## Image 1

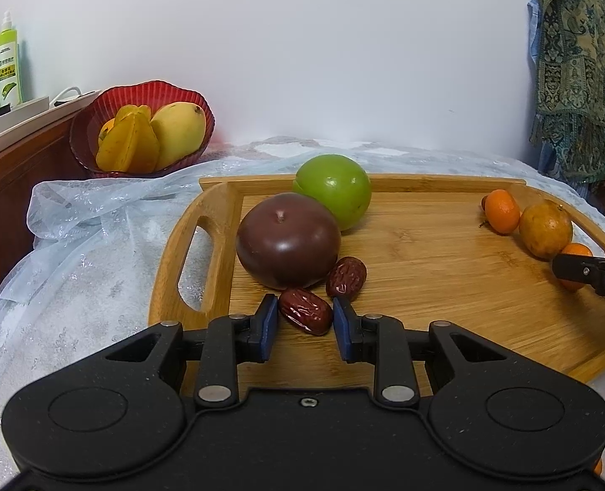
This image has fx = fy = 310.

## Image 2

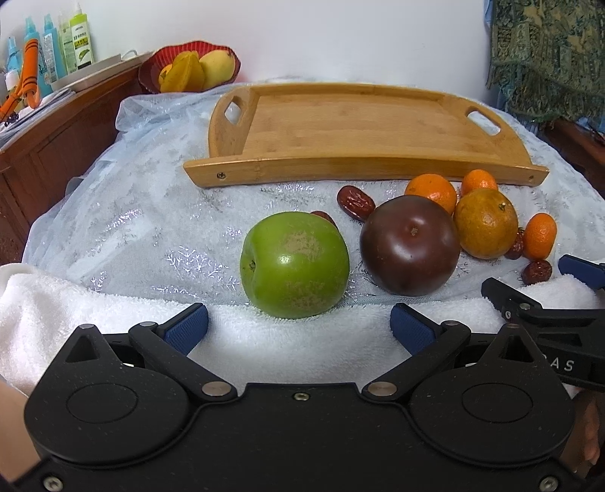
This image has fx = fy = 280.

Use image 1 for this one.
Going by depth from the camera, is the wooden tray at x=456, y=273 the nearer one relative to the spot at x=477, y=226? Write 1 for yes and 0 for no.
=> 1
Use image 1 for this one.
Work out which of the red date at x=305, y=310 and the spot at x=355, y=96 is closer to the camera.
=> red date at x=305, y=310
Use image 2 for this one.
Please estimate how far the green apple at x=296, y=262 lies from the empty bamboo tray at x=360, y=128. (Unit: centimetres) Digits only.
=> 23.4
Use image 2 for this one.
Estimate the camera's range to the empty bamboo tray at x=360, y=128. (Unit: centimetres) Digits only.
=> 30.3
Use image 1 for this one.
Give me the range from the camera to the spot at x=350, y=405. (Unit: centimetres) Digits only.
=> 6.0
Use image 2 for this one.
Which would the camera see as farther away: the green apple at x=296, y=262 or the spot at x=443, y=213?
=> spot at x=443, y=213
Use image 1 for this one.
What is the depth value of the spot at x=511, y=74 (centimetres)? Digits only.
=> 50.7
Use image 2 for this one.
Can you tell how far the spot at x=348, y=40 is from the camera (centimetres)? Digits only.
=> 58.1
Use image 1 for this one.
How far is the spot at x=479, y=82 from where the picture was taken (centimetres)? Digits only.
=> 52.0
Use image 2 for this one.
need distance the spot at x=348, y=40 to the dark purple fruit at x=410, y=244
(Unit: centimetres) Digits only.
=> 66.6
